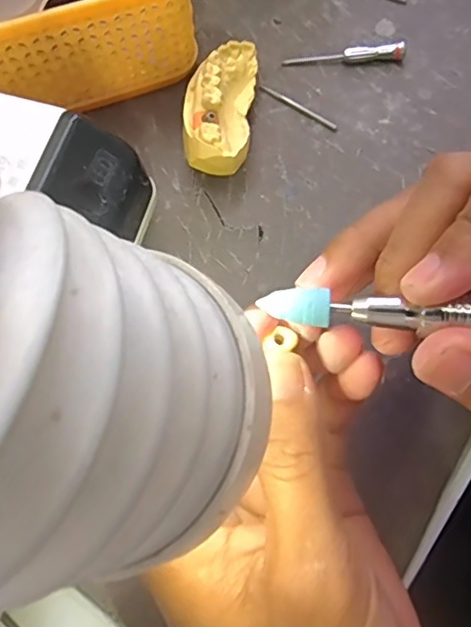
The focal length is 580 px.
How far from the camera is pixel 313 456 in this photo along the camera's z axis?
156 mm

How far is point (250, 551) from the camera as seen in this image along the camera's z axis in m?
0.168

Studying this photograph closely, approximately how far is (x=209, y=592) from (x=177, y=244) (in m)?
0.130

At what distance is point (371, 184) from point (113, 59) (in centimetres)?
12.6

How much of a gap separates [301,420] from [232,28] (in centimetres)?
20.7

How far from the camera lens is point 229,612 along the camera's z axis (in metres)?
0.161

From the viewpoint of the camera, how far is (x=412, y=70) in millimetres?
267

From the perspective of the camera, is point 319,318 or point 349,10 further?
point 349,10

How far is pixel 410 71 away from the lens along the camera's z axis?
0.875ft

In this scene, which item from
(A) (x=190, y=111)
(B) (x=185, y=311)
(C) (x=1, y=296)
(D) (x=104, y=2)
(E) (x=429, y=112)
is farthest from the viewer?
(E) (x=429, y=112)

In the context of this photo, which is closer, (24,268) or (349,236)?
(24,268)

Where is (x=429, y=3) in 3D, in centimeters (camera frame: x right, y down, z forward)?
(10.2, -16.3, 27.6)

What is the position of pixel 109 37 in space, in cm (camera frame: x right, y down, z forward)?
(-5.2, -11.3, 22.1)

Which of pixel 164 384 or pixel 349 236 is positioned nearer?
pixel 164 384

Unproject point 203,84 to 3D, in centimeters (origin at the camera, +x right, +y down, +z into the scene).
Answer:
(-1.3, -9.8, 23.3)

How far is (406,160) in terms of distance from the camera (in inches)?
10.02

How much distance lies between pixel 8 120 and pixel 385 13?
0.658 feet

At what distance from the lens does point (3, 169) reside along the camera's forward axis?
17.8 cm

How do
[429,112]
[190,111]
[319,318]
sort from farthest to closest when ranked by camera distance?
[429,112], [190,111], [319,318]

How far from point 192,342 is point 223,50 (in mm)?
190

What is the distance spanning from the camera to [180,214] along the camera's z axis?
0.248m

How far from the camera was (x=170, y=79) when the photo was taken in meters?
0.258

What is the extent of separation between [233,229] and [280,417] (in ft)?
0.353
